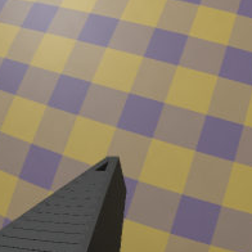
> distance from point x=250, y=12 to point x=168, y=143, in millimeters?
82
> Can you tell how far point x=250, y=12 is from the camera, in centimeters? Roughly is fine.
17
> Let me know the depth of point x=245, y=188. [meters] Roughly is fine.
0.15
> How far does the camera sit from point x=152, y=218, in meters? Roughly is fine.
0.15
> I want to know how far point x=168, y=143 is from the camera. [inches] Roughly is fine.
6
